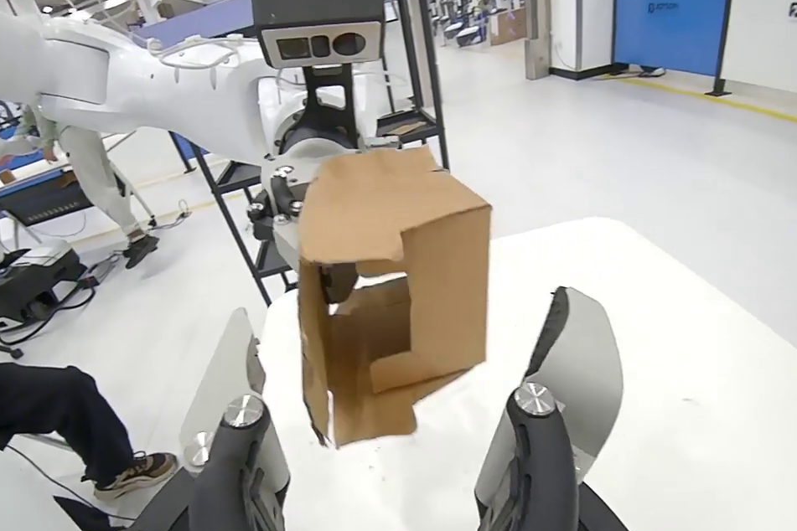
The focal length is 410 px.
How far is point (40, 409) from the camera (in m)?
0.960
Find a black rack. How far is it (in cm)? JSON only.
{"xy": [412, 124], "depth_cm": 128.3}
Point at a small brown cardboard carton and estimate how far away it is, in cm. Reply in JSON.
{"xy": [379, 213], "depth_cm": 16.7}
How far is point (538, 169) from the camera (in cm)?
248.3
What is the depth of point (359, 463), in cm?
40.2
